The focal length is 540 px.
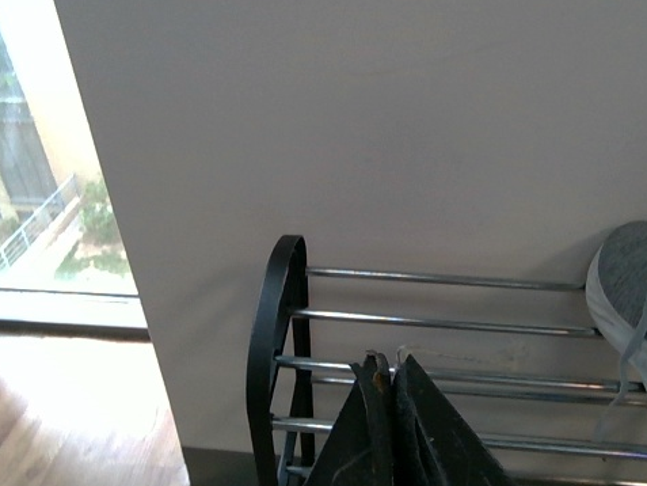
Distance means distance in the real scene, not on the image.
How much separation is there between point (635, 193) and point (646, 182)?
0.012 meters

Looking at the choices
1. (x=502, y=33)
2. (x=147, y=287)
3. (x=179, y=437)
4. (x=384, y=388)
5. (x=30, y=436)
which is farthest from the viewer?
(x=30, y=436)

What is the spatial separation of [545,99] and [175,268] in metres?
0.390

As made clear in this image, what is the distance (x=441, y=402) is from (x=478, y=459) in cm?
1.2

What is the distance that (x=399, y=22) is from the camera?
41.0cm

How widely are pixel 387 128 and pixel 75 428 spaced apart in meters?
0.863

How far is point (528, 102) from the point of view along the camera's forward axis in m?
0.434

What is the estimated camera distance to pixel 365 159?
0.479m

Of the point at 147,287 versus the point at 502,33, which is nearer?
the point at 502,33

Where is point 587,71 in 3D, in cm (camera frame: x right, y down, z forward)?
(20.5, -13.3, 41.5)

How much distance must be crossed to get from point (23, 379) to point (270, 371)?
0.953 meters

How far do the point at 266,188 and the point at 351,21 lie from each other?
0.168m

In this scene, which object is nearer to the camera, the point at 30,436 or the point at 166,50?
the point at 166,50

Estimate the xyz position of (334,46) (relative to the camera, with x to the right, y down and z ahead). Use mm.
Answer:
(9, -153, 426)

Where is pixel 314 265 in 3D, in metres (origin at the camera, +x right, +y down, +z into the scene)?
(-0.009, 0.023, 0.549)

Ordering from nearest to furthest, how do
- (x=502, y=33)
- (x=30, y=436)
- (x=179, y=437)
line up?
(x=502, y=33)
(x=179, y=437)
(x=30, y=436)

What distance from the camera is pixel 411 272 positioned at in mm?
539

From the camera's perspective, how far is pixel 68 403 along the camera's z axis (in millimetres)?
1052

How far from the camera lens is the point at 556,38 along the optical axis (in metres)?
0.404

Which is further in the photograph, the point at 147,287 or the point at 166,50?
the point at 147,287

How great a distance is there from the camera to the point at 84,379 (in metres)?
1.108

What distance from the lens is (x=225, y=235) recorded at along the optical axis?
543 millimetres

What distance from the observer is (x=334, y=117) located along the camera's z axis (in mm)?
461
